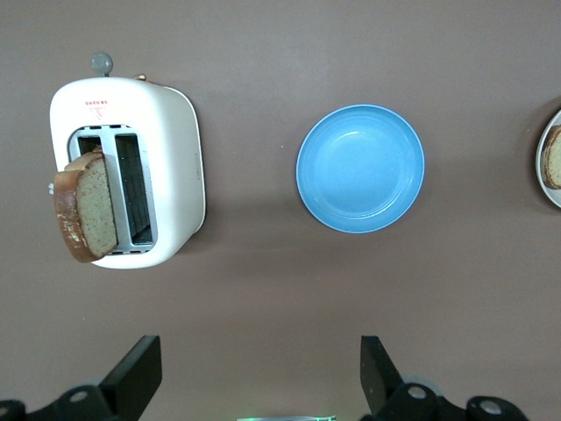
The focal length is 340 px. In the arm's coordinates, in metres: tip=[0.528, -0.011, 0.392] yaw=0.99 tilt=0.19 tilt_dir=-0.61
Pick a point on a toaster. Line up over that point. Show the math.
Toaster: pixel (141, 122)
Spot straight below the gripper: (277, 185)
Error right in the picture ≈ -0.143 m
Error up in the picture ≈ 0.103 m
Picture right, in the arm's axes = (cos(yaw), sin(yaw)) = (cos(0.99), sin(0.99)) = (0.549, 0.836)
Picture up, in the arm's axes = (-sin(yaw), cos(yaw)) = (-0.836, 0.549)
Move = error right * picture right + error up * picture up = -0.143 * (0.549, 0.836) + 0.103 * (-0.836, 0.549) = (-0.165, -0.063) m
New position = tip + move = (0.528, -0.011) + (-0.165, -0.063) = (0.363, -0.074) m
Distance to move = sqrt((-0.165)^2 + (-0.063)^2) = 0.177 m
Lined up to begin with (within 0.02 m)? 0.177 >= 0.02, so no
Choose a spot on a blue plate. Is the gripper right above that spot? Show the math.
Blue plate: pixel (361, 158)
Spot straight below the gripper: (277, 185)
Error right in the picture ≈ 0.133 m
Error up in the picture ≈ 0.040 m
Picture right, in the arm's axes = (cos(yaw), sin(yaw)) = (cos(0.99), sin(0.99)) = (0.549, 0.836)
Picture up, in the arm's axes = (-sin(yaw), cos(yaw)) = (-0.836, 0.549)
Move = error right * picture right + error up * picture up = 0.133 * (0.549, 0.836) + 0.040 * (-0.836, 0.549) = (0.040, 0.133) m
New position = tip + move = (0.528, -0.011) + (0.040, 0.133) = (0.568, 0.122) m
Distance to move = sqrt(0.040^2 + 0.133^2) = 0.139 m
Lined up (within 0.02 m)? 0.139 >= 0.02, so no
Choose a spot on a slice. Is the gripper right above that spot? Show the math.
Slice: pixel (82, 197)
Spot straight below the gripper: (277, 185)
Error right in the picture ≈ -0.186 m
Error up in the picture ≈ 0.034 m, after correcting for the viewing angle (in raw pixels, the point is below the landing spot)
Picture right, in the arm's axes = (cos(yaw), sin(yaw)) = (cos(0.99), sin(0.99)) = (0.549, 0.836)
Picture up, in the arm's axes = (-sin(yaw), cos(yaw)) = (-0.836, 0.549)
Move = error right * picture right + error up * picture up = -0.186 * (0.549, 0.836) + 0.034 * (-0.836, 0.549) = (-0.131, -0.137) m
New position = tip + move = (0.528, -0.011) + (-0.131, -0.137) = (0.397, -0.148) m
Distance to move = sqrt((-0.131)^2 + (-0.137)^2) = 0.190 m
Lined up (within 0.02 m)? 0.190 >= 0.02, so no
